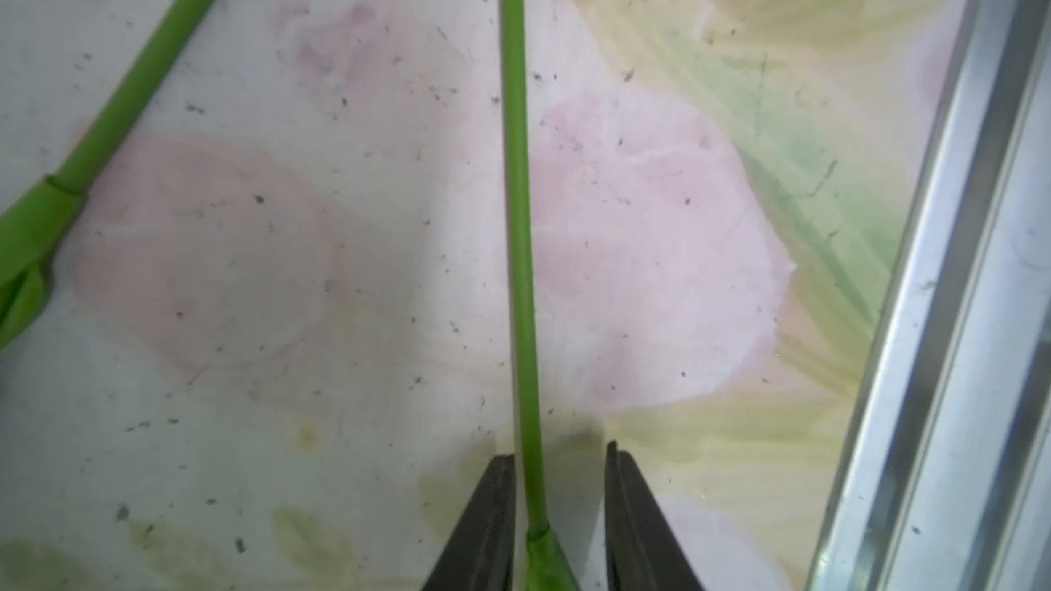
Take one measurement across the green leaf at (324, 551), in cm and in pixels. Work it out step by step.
Actual size ≈ 2.2 cm
Opposite edges: (273, 522), (352, 567)
Size in the image = √((352 − 273)² + (567 − 522)²) = 91 px
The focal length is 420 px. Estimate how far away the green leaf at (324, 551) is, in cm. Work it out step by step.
Distance from the camera = focal length × actual size / size in the image = 420 × 2.2 / 91 = 10.2 cm
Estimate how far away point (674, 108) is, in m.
0.097
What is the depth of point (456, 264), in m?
0.099
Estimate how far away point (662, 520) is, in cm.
7.3
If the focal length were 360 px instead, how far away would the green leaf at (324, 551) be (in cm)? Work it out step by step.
Distance from the camera = focal length × actual size / size in the image = 360 × 2.2 / 91 = 8.7 cm
